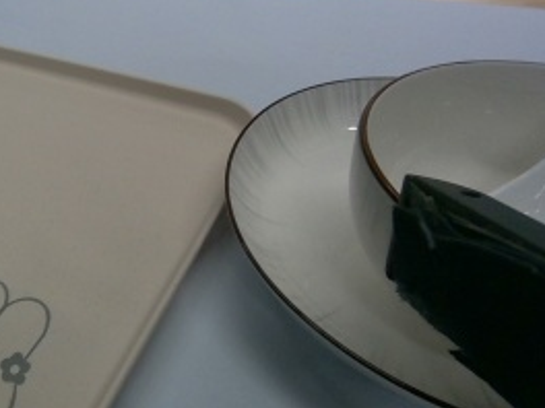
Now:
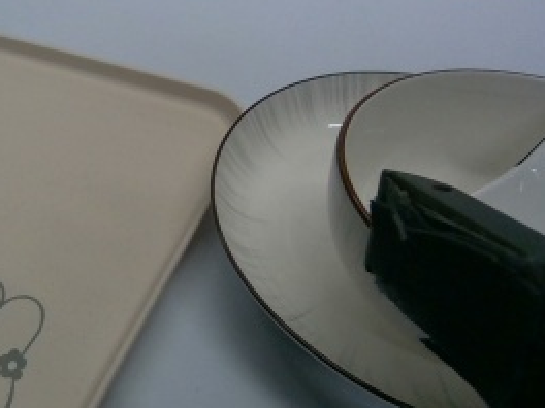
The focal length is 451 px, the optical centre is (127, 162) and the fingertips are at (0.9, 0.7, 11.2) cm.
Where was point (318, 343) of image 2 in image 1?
[348, 341]
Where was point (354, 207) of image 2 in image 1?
[388, 195]
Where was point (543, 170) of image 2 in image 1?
out of view
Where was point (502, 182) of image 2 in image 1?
[530, 176]
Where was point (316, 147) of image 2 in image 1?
[332, 150]
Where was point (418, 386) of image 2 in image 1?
[457, 390]
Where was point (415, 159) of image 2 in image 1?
[437, 157]
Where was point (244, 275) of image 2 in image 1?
[265, 272]
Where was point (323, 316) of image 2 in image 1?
[349, 317]
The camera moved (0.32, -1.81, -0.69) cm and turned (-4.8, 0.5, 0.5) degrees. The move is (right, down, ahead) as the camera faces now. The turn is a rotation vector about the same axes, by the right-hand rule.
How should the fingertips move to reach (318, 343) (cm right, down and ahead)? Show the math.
Same point in image 1: (348, 341)
Lens distortion: small
Without the rotation = (348, 341) rotated by (4.8, -0.5, -0.5) degrees = (338, 296)
Parallax in y = 296 − 343 = -47 px
Pixels from centre = 296 − 162 = 134 px
Depth = (focal length × move down − pixels from centre × move ahead) ÷ parallax = (451 × (-1.81) − 134 × (-0.69)) ÷ (-47) = (-816.31 − (-92.46)) ÷ (-47) = -723.85 ÷ (-47) = 15.4 cm
Right of the camera = (x − centre x) × depth ÷ focal length = (318 − 127) × 15.4 ÷ 451 = 6.5 cm
Down from the camera = (y − centre y) × depth ÷ focal length = (343 − 162) × 15.4 ÷ 451 = 6.2 cm
Offset = (right, down, depth) − fingertips = (6.5, 6.2, 15.4) − (0.9, 0.7, 11.2) = (5.6, 5.5, 4.2) cm
Between the fingers? no
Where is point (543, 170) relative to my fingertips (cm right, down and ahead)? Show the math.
Same point in image 1: out of view, so can't triangulate
Estimated depth ≈ 15.9 cm
Right of the camera ≈ 14.9 cm
Down from the camera ≈ 0.3 cm
Offset = (right, down, depth) − fingertips = (14.9, 0.3, 15.9) − (0.9, 0.7, 11.2) = (14.0, -0.4, 4.7) cm
Between the fingers? no
